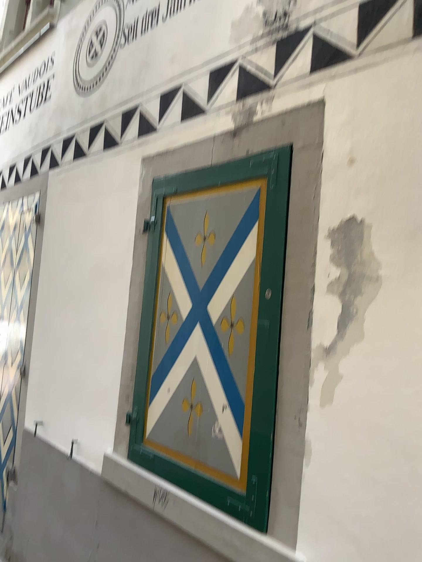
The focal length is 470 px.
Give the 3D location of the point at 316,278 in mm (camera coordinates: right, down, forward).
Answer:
(391, 14, 1722)

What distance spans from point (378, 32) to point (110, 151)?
1827 mm

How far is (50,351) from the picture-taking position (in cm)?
328

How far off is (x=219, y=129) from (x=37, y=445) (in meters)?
2.41

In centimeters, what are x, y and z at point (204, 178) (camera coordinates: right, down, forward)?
(-3, -47, 229)

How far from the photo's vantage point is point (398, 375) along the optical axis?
1450mm

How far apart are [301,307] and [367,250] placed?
33 cm

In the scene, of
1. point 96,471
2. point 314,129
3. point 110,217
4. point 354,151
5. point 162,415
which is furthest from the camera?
point 110,217

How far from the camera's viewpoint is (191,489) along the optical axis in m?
2.05

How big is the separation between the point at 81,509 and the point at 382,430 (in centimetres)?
192

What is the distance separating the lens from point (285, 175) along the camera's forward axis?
1.91 meters

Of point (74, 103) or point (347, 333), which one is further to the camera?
point (74, 103)

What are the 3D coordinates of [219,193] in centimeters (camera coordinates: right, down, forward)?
(4, -38, 219)

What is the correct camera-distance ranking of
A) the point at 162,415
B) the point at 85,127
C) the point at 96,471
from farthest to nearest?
the point at 85,127 > the point at 96,471 > the point at 162,415

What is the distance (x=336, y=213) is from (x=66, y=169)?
2.41 meters

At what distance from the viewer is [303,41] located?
1904mm

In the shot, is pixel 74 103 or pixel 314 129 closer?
pixel 314 129

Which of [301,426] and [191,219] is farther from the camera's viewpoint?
[191,219]

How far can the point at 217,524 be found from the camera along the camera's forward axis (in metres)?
1.89

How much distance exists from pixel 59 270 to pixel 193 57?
1.73 m

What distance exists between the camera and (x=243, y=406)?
6.24ft

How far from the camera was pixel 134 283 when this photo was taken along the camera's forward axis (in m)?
2.63

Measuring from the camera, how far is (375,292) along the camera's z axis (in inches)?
60.9
